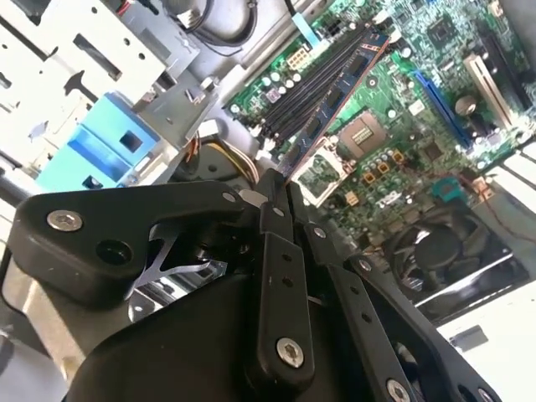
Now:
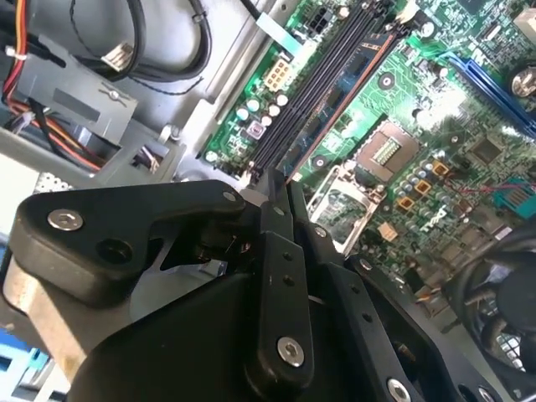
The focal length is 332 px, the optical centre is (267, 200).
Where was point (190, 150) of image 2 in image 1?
[219, 101]
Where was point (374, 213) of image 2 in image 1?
[344, 181]
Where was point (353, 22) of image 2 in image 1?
[357, 34]
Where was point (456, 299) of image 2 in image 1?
[389, 251]
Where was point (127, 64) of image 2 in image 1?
[193, 24]
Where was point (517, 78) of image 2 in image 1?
[460, 101]
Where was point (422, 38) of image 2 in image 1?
[402, 57]
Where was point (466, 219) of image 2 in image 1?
[409, 200]
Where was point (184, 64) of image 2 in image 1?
[231, 35]
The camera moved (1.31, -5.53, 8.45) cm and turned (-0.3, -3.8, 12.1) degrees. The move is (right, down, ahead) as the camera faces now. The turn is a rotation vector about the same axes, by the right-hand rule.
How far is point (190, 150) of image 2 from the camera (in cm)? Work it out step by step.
Same point in image 1: (219, 101)
Lens distortion: small
Without the rotation = (219, 101) rotated by (0.3, 3.8, -12.1) degrees = (221, 110)
Disparity in y = 110 − 150 = -40 px
Pixels from centre = 110 − 200 = -90 px
Depth = (focal length × move down − pixels from centre × move ahead) ÷ disparity = (332 × (-5.53) − (-90) × 8.45) ÷ (-40) = (-1835.96 − (-760.5)) ÷ (-40) = -1075.46 ÷ (-40) = 26.9 cm
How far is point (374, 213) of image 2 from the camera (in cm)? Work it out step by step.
Same point in image 1: (344, 181)
Lens distortion: small
Without the rotation = (344, 181) rotated by (0.3, 3.8, -12.1) degrees = (361, 161)
Disparity in y = 161 − 213 = -52 px
Pixels from centre = 161 − 200 = -39 px
Depth = (focal length × move down − pixels from centre × move ahead) ÷ disparity = (332 × (-5.53) − (-39) × 8.45) ÷ (-52) = (-1835.96 − (-329.55)) ÷ (-52) = -1506.41 ÷ (-52) = 29.0 cm
